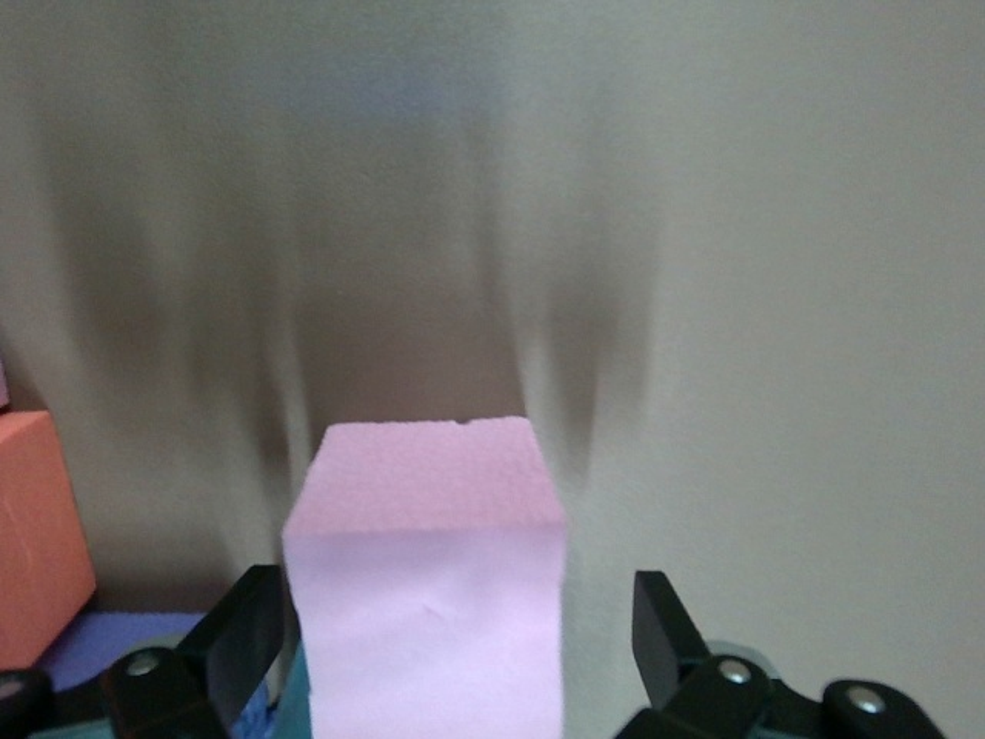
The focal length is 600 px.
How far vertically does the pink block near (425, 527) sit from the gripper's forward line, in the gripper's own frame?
3.5 cm up

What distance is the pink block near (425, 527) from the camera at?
About 12.3 cm

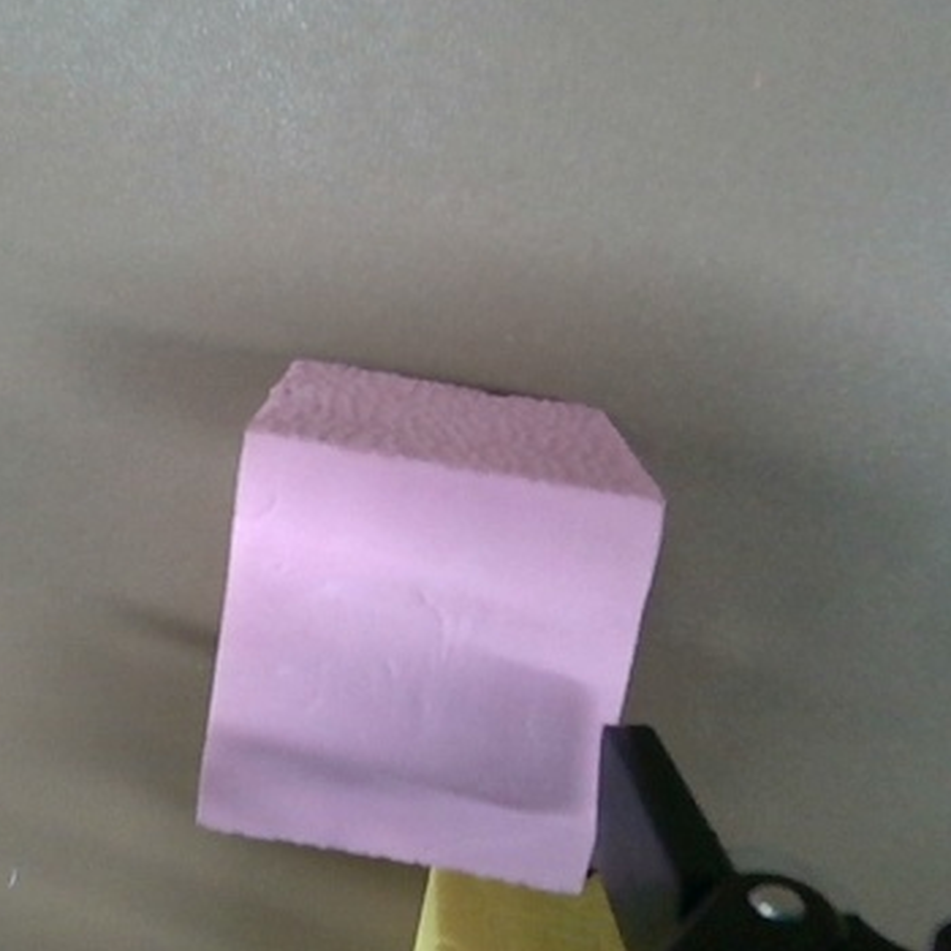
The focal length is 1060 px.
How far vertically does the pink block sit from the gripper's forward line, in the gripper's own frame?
3.7 cm up

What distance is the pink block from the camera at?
About 15.2 cm

